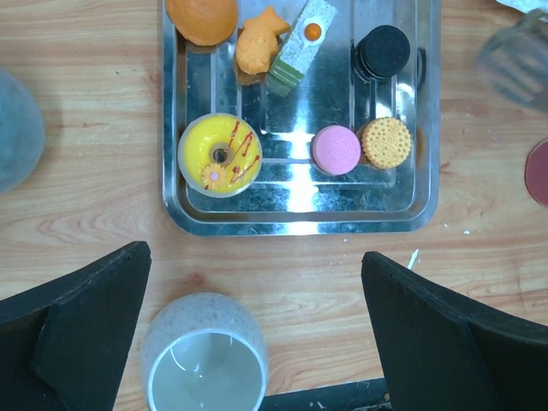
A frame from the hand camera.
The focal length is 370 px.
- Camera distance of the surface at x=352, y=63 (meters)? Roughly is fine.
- 0.35 m
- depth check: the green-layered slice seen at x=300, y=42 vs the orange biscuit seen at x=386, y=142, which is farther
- the orange biscuit
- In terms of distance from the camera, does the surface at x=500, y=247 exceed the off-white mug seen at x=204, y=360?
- yes
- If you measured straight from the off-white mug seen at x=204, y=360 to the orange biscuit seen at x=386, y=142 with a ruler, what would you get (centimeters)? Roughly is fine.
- 26 cm
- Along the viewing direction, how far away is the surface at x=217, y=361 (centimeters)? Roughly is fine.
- 32 cm
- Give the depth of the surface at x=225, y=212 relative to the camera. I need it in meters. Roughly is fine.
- 0.33 m
